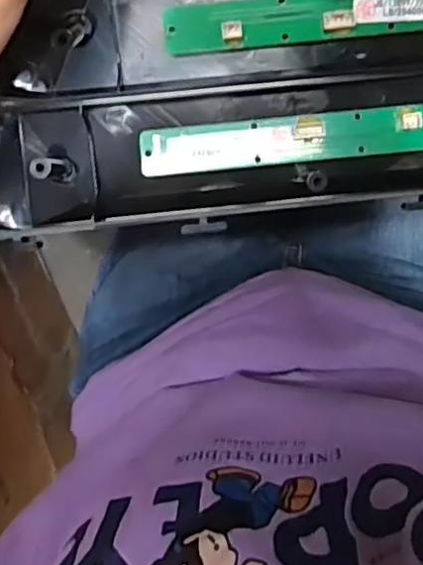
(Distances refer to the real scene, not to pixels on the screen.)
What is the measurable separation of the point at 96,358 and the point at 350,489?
0.859 ft

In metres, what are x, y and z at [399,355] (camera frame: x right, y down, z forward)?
(0.122, 0.045, 0.393)

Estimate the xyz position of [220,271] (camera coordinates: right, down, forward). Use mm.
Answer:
(8, -10, 458)

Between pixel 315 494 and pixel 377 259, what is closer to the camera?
pixel 315 494

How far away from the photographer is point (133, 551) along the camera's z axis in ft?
0.862

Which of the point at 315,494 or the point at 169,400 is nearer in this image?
the point at 315,494

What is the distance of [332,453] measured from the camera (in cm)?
29.1

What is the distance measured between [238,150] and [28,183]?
88mm

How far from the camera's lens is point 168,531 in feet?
0.866

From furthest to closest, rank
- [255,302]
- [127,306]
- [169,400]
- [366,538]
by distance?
[127,306]
[255,302]
[169,400]
[366,538]

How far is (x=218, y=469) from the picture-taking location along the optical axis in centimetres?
28.8

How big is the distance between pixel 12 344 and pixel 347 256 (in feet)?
1.856

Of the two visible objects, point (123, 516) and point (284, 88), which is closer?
point (284, 88)

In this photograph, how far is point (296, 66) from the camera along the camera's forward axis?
245 millimetres

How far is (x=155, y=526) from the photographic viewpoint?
0.268 meters

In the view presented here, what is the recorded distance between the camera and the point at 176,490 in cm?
28.1

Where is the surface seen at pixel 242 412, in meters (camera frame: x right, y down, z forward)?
(0.018, 0.065, 0.329)

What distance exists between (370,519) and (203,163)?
157 millimetres

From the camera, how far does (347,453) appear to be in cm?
28.9

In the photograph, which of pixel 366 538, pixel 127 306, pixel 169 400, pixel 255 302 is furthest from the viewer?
pixel 127 306

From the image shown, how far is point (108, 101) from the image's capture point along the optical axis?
253 mm

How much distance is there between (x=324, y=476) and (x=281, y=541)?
41 millimetres

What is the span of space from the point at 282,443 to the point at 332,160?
0.450 ft
